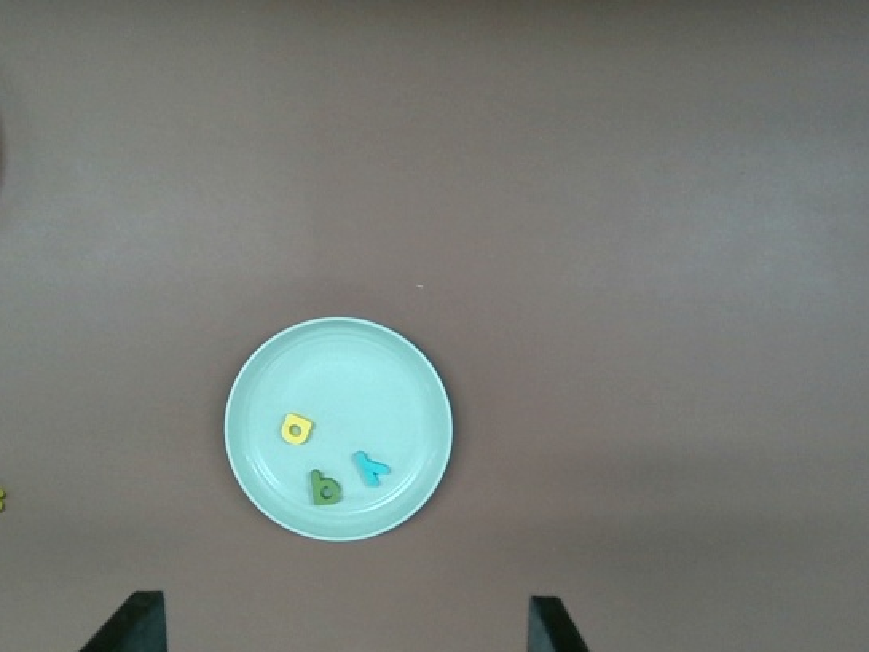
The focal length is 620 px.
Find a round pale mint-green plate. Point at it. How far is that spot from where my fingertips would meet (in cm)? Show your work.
Where the fingertips would meet: pixel (352, 609), depth ≈ 16.4 cm
Round pale mint-green plate: pixel (351, 375), depth ≈ 55.3 cm
Forward = object depth - fingertip depth = 55.3 - 16.4 = 38.9 cm
Right of the fingertips ≈ -2.6 cm
Down from the fingertips ≈ -6.8 cm
Distance = √(forward² + right² + down²) = √(38.9² + (-2.6)² + (-6.8)²) = 39.6 cm
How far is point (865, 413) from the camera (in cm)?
55.9
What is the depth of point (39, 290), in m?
0.550
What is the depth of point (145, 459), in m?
0.569
